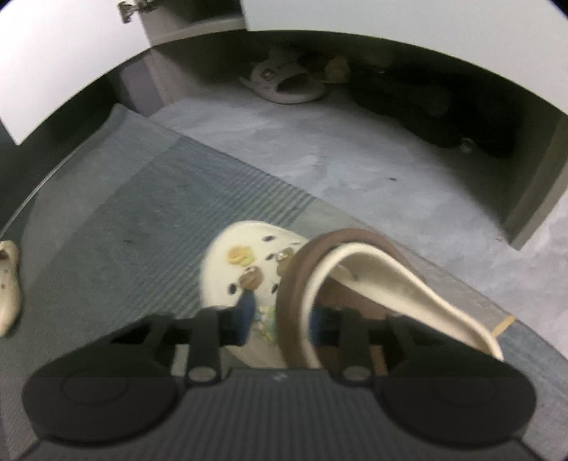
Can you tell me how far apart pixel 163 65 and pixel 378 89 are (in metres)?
0.52

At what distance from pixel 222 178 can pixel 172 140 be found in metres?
0.19

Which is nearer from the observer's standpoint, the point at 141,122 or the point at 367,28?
the point at 367,28

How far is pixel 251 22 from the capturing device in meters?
0.28

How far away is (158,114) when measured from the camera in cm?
57.4

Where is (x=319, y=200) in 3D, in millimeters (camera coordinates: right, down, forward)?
(45, -42, 325)

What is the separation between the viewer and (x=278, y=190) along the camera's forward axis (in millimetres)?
344

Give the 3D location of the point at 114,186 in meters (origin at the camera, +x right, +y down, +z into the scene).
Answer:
(-0.318, -0.090, 0.418)

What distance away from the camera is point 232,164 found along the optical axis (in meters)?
0.39

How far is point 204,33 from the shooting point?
1.250ft

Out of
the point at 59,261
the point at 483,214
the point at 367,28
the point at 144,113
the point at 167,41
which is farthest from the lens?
the point at 144,113

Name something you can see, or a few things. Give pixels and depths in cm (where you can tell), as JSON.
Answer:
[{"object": "small cream shoe", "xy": [9, 284]}, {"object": "white slide sandal", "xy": [280, 80], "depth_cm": 48.0}]

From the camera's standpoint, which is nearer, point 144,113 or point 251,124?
point 251,124

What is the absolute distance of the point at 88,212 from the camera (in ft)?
1.29

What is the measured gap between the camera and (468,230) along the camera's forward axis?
0.901 ft

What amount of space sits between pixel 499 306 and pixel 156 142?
62.6 cm

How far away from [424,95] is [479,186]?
7.22 inches

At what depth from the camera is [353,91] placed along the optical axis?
1.578 feet
